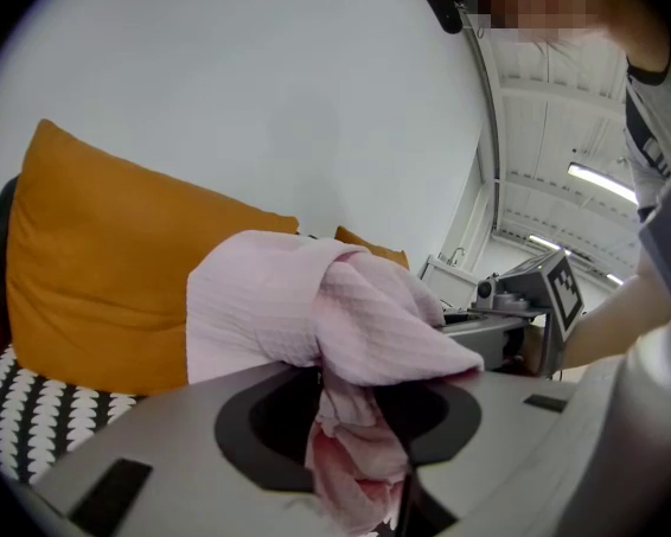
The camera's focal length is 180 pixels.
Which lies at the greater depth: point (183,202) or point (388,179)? point (388,179)
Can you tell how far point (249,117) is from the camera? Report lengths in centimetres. about 36.5 centimeters
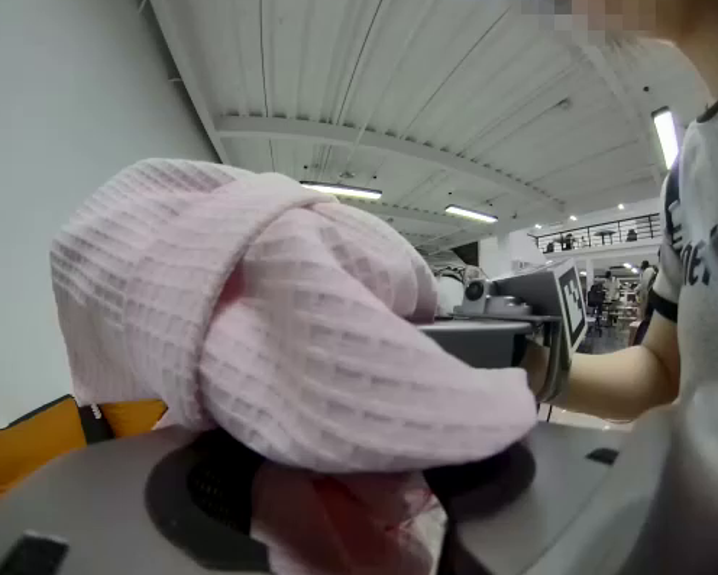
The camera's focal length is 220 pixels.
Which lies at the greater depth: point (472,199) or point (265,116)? point (472,199)
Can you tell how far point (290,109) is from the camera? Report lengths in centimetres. about 180.5 centimeters
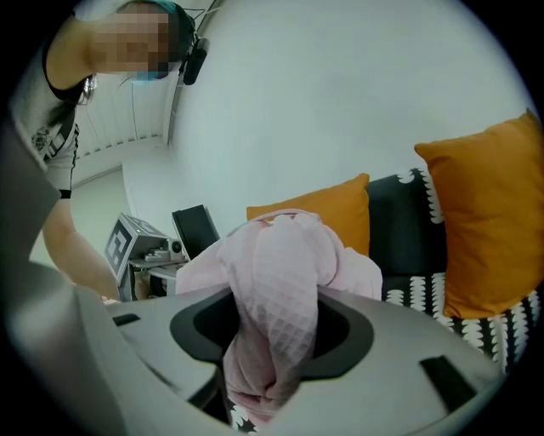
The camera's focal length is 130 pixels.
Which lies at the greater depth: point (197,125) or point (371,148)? point (197,125)
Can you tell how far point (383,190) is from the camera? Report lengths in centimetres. about 30.9 centimeters
